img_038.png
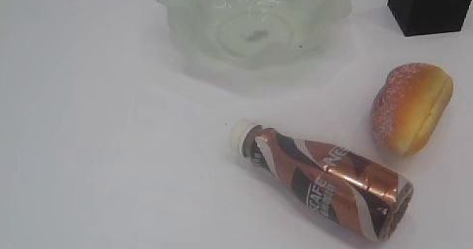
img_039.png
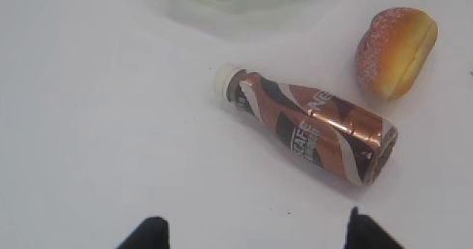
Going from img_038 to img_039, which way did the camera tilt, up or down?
down
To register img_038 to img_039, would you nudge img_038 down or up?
up
